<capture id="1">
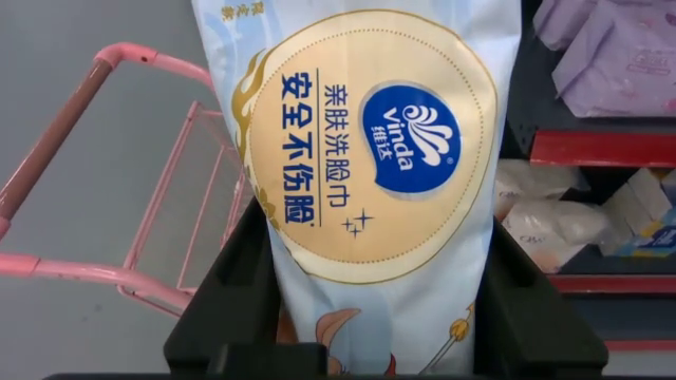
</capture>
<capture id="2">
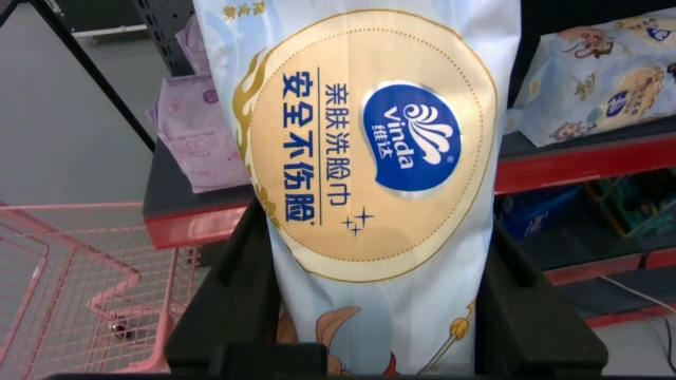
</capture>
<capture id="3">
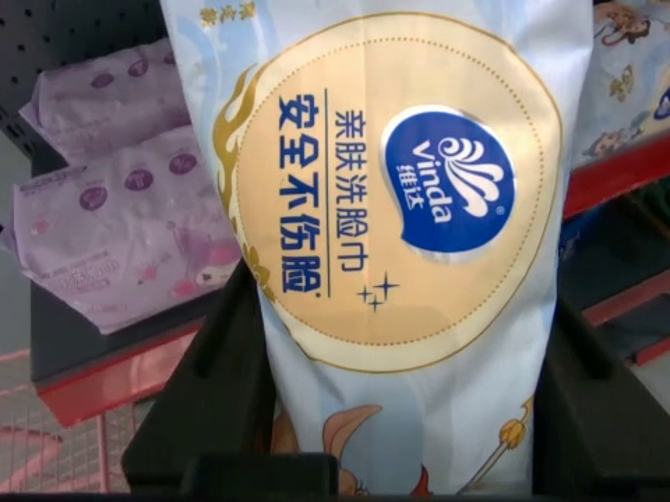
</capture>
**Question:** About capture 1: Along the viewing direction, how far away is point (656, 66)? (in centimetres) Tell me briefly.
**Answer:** 34.1 cm.

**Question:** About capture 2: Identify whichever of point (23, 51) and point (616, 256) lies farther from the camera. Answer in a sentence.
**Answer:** It's point (23, 51).

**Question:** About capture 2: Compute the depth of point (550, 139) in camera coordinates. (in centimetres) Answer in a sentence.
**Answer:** It's roughly 38.4 cm from the lens.

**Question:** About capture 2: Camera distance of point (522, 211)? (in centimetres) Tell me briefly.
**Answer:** 68.1 cm from the camera.

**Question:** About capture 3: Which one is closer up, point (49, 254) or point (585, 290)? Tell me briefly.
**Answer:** Going with point (49, 254).

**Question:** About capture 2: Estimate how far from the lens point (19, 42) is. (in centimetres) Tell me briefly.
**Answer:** Estimated at 237.8 cm.

